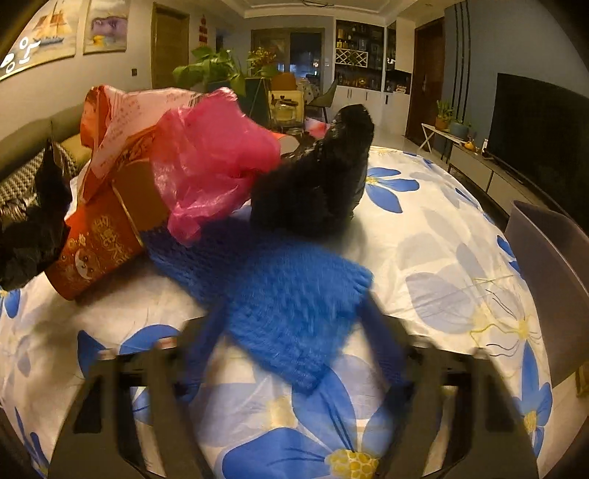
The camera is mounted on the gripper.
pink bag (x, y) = column 214, row 166
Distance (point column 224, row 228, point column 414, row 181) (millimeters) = 196
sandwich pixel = not in the image
